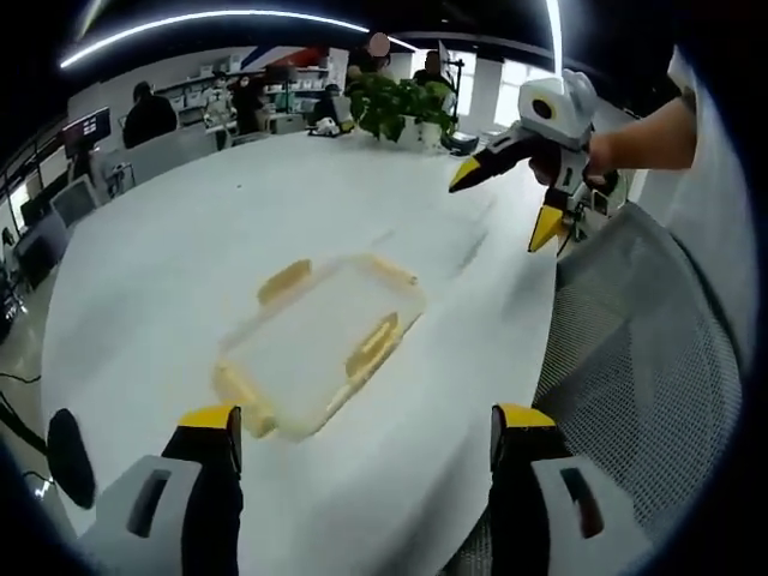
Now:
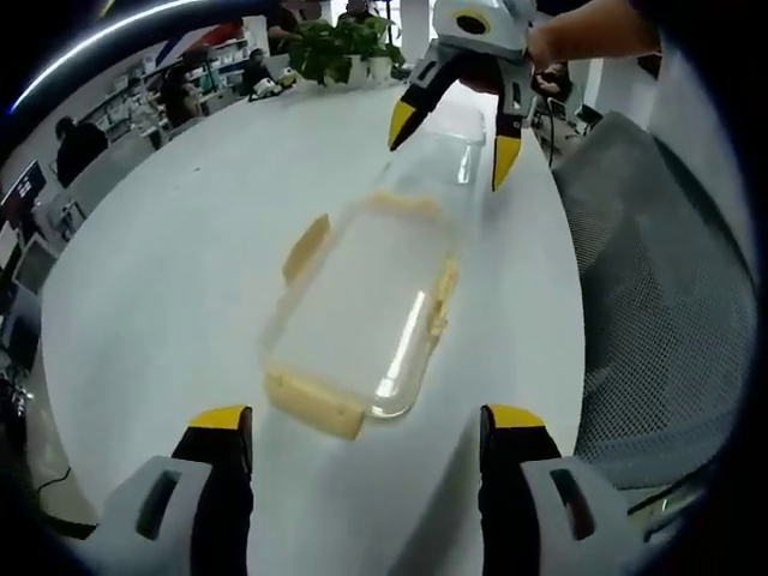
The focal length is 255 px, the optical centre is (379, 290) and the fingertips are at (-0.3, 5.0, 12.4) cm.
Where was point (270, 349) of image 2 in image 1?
[227, 350]
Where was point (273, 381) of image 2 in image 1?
[218, 370]
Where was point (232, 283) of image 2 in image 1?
[222, 292]
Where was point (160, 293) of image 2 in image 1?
[168, 277]
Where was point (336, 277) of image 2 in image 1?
[300, 314]
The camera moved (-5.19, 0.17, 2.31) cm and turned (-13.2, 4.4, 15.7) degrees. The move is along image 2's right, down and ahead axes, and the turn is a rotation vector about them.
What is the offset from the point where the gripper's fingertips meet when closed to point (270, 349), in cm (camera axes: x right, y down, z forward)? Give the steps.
In image 1: (227, 350)
Lens distortion: too large to triangulate
Estimated depth ≈ 16.1 cm
Right of the camera ≈ -7.5 cm
Down from the camera ≈ 4.1 cm
From the fingertips = (right, down, depth) - fingertips = (-7.5, 4.1, 16.1) - (-0.3, 5.0, 12.4) = (-7.2, -0.9, 3.7) cm
Would closing now pinch that exact spot? no
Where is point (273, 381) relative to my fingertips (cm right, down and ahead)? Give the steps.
In image 1: (218, 370)
Lens distortion: too large to triangulate
Estimated depth ≈ 14.9 cm
Right of the camera ≈ -6.9 cm
Down from the camera ≈ 5.9 cm
From the fingertips = (right, down, depth) - fingertips = (-6.9, 5.9, 14.9) - (-0.3, 5.0, 12.4) = (-6.6, 0.9, 2.5) cm
Would closing now pinch that exact spot? no
